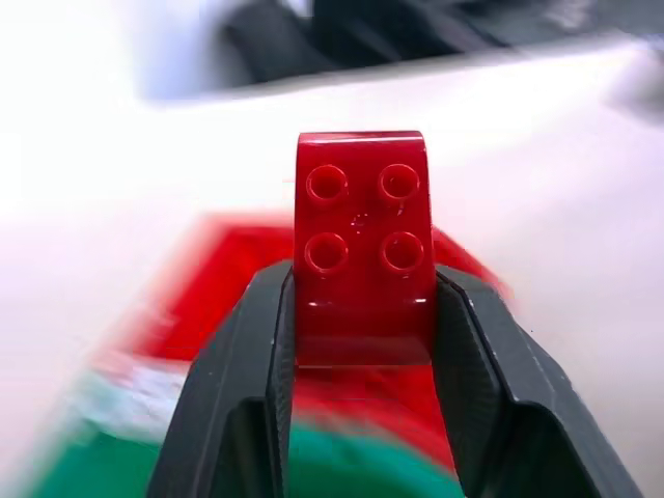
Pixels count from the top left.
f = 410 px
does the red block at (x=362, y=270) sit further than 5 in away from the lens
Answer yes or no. no
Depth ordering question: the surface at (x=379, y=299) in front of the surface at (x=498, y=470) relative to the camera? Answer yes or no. no
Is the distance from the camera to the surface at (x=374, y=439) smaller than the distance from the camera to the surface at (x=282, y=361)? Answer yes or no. no
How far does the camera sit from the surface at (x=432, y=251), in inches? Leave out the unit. 3.3
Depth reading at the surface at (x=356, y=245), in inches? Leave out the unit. 3.4
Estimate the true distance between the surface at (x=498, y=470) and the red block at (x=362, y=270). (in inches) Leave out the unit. 1.7
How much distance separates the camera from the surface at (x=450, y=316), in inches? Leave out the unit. 3.0
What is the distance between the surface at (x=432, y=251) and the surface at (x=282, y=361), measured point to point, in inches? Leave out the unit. 1.5
